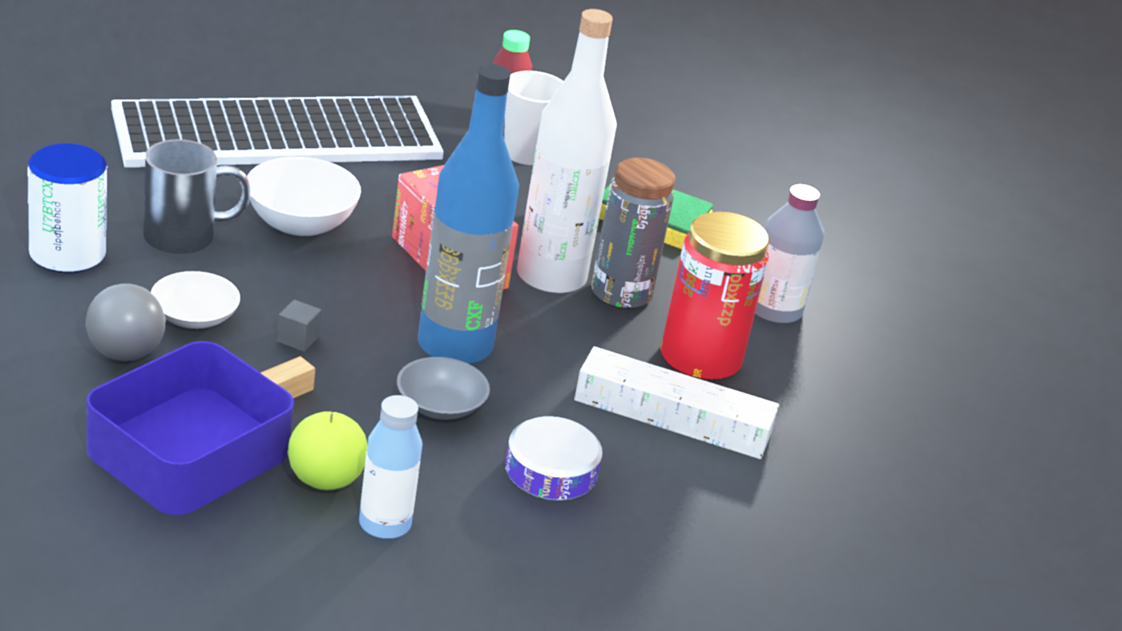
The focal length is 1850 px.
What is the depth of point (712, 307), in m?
1.790
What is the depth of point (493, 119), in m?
1.681
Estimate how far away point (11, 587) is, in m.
1.469
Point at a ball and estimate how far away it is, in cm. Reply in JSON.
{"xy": [125, 322], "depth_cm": 168.5}
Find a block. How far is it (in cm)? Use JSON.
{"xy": [299, 325], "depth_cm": 177.0}
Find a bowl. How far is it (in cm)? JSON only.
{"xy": [196, 299], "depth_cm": 182.3}
